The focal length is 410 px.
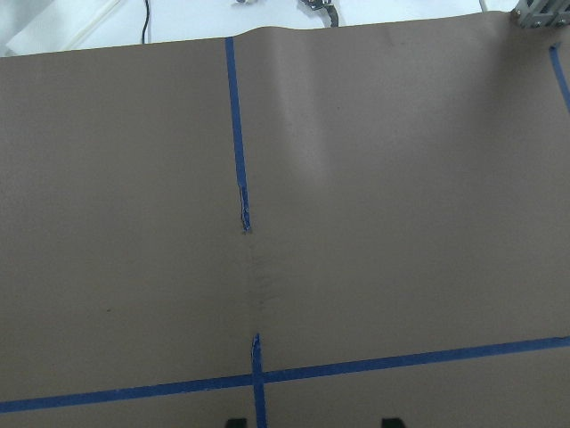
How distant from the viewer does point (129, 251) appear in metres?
0.435

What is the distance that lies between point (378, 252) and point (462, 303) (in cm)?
9.7

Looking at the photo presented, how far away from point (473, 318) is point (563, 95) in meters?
0.297

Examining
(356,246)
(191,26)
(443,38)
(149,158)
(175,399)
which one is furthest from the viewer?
(191,26)

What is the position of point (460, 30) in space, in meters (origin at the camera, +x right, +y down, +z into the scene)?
(0.221, -0.235, 0.522)

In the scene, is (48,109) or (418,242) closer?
(418,242)

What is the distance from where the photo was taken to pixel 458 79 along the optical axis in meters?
0.501

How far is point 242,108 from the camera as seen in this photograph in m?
0.488

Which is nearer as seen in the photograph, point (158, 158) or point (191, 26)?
point (158, 158)

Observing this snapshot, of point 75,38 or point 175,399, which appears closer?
point 175,399

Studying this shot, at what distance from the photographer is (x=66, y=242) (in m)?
0.438

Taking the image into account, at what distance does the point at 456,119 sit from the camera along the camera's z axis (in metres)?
0.485

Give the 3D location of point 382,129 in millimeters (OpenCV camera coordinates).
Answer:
(112, -100, 480)

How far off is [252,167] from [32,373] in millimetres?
300

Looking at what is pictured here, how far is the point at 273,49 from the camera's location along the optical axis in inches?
20.15

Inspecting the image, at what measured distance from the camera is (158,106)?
0.488 meters

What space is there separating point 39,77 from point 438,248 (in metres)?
0.505

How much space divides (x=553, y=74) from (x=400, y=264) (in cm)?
31.3

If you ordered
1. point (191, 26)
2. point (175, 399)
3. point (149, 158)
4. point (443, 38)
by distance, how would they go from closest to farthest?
1. point (175, 399)
2. point (149, 158)
3. point (443, 38)
4. point (191, 26)

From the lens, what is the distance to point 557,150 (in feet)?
1.553

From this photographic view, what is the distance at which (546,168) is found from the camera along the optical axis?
46.6 centimetres

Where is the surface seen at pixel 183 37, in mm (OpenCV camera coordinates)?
(-152, -266, 617)

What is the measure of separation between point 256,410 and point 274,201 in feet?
0.689
